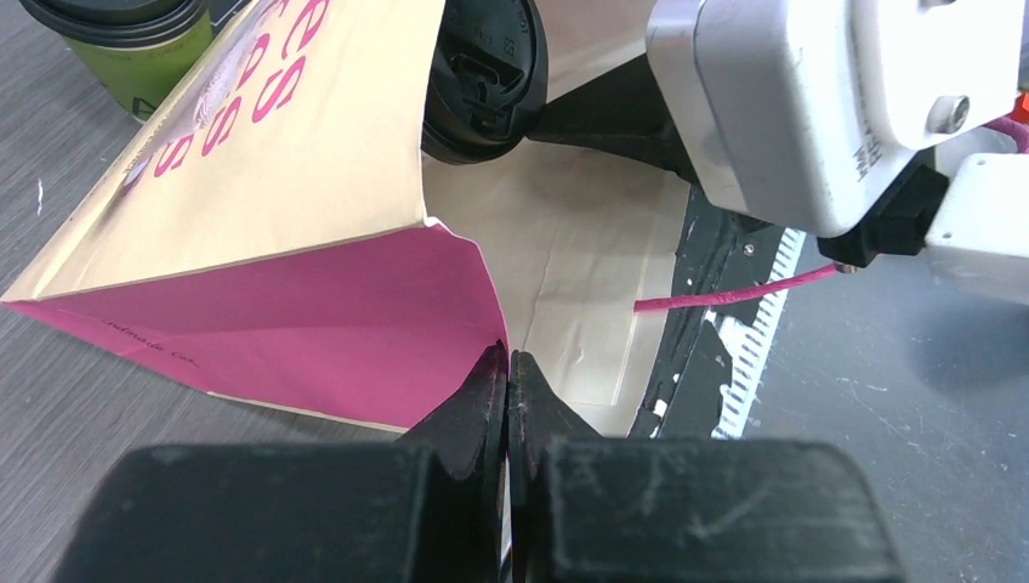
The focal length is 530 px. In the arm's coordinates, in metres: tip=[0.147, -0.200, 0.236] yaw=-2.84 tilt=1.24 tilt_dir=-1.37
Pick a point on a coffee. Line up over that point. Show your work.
Coffee: pixel (137, 39)
Spot straight below the gripper: (420, 432)
Offset right in the image ≈ -0.170 m
Offset up in the image ≈ 0.184 m
Image right, in the arm's axes = (cos(yaw), sin(yaw)) = (cos(-2.84), sin(-2.84)) = (-0.955, -0.297)
Image up, in the arm's axes = (-sin(yaw), cos(yaw)) = (0.297, -0.955)
Move = offset right × image right + offset up × image up = -0.170 × (-0.955, -0.297) + 0.184 × (0.297, -0.955) = (0.217, -0.125) m
Target = tip + move = (0.147, -0.200) + (0.217, -0.125) = (0.364, -0.325) m
Distance to move = √(0.217² + (-0.125)²) = 0.250 m
Already lined up (within 0.02 m)? 0.250 ≥ 0.02, so no
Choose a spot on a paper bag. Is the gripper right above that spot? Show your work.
Paper bag: pixel (362, 316)
Spot straight below the gripper: (420, 432)
Offset right in the image ≈ -0.041 m
Offset up in the image ≈ 0.011 m
Image right, in the arm's axes = (cos(yaw), sin(yaw)) = (cos(-2.84), sin(-2.84)) = (-0.955, -0.297)
Image up, in the arm's axes = (-sin(yaw), cos(yaw)) = (0.297, -0.955)
Move = offset right × image right + offset up × image up = -0.041 × (-0.955, -0.297) + 0.011 × (0.297, -0.955) = (0.042, 0.002) m
Target = tip + move = (0.147, -0.200) + (0.042, 0.002) = (0.189, -0.198) m
Distance to move = √(0.042² + 0.002²) = 0.042 m
Lined up (within 0.02 m)? 0.042 ≥ 0.02, so no
